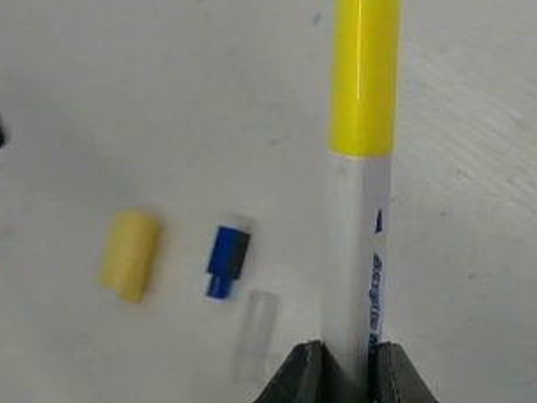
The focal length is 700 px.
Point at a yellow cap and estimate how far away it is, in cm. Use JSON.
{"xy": [367, 23], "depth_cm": 12.6}
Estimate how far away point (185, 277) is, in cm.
33.8
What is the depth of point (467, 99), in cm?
29.2
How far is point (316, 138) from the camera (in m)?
0.32
